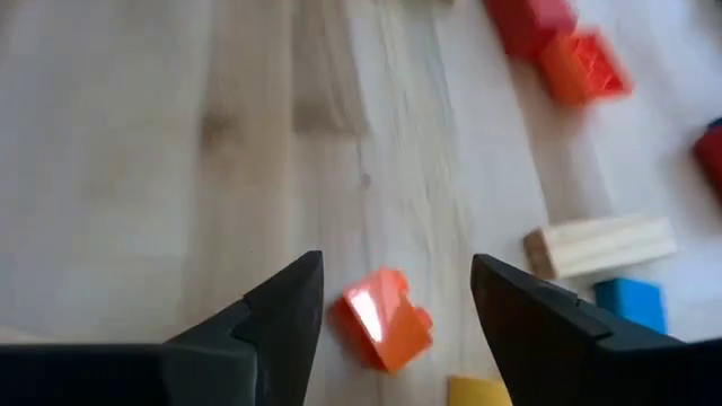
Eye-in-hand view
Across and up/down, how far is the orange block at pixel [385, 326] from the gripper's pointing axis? Left: 0.003 meters, down: 0.036 meters.
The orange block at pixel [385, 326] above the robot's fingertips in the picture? No.
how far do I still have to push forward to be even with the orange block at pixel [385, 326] Approx. 0.018 meters.
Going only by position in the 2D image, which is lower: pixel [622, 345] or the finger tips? Pixel [622, 345].
